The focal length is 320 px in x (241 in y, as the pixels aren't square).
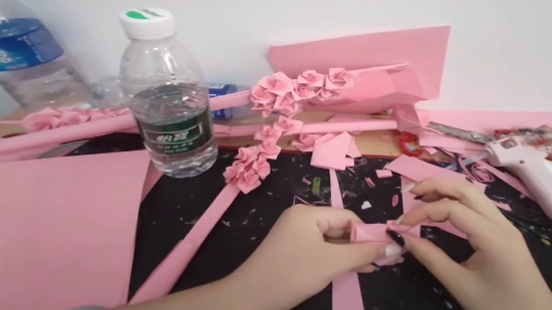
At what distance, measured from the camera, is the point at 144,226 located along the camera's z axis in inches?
13.46

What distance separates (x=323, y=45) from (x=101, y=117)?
0.877 feet

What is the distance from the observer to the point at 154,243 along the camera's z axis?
32.5 centimetres

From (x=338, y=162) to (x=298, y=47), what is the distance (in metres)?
0.180

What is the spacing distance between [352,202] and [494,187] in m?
0.164

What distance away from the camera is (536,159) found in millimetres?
326

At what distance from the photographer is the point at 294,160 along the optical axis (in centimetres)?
38.4

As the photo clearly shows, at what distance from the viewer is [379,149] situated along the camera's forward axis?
1.296 feet

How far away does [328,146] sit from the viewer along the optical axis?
38.1 centimetres

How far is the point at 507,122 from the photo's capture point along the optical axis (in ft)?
1.300

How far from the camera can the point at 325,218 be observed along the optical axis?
0.269m

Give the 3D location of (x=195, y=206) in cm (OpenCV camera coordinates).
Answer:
(-7.4, 5.9, 35.2)

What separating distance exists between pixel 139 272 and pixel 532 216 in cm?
36.2

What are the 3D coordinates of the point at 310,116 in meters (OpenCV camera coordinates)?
(0.049, -0.072, 0.450)

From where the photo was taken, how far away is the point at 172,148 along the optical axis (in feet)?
1.024

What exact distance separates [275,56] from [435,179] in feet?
0.784

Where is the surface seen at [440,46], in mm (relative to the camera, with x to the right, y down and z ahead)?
(190, -161, 315)
